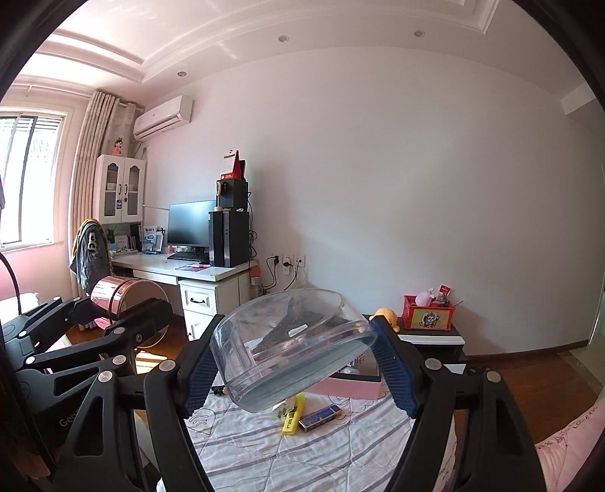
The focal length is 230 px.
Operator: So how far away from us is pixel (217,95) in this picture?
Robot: 1.73 meters, roughly.
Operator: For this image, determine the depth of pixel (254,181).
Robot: Looks like 1.71 meters.
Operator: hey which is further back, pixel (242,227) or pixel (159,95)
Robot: I'd go with pixel (159,95).
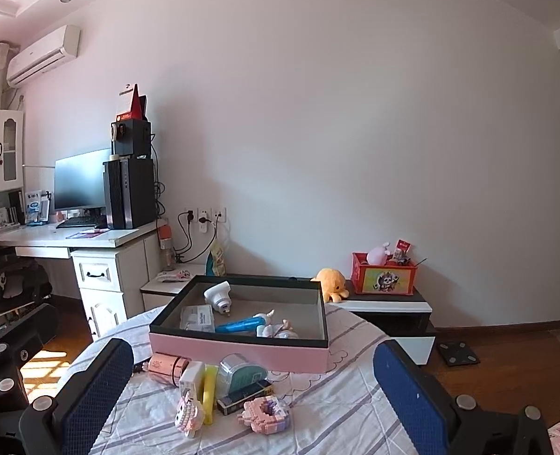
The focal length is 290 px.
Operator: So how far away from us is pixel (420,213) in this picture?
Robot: 1.55 meters, roughly.
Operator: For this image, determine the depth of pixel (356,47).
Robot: Looks like 1.43 meters.
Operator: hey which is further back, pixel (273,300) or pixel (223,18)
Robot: I'd go with pixel (223,18).
